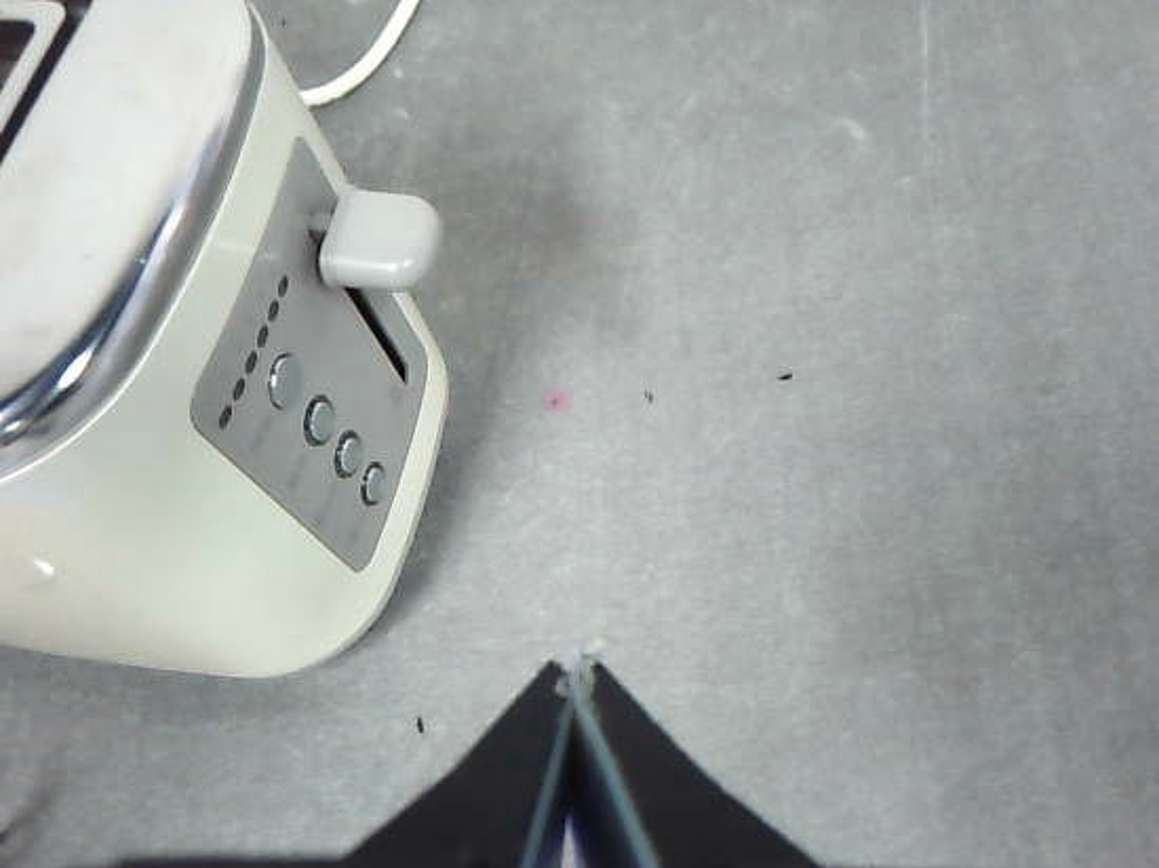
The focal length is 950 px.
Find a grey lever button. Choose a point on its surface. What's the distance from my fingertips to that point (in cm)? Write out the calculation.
Where the fingertips would meet: pixel (589, 679), depth ≈ 13.4 cm
Grey lever button: pixel (380, 241), depth ≈ 24.5 cm
Forward = object depth - fingertip depth = 24.5 - 13.4 = 11.1 cm
Right of the fingertips ≈ -5.4 cm
Down from the fingertips ≈ -9.2 cm
Straight-line distance = sqrt(forward^2 + right^2 + down^2) = sqrt(11.1^2 + (-5.4)^2 + (-9.2)^2) = 15.4 cm
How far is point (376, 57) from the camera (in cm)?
45.7
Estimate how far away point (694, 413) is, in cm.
36.1
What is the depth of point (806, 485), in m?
0.343
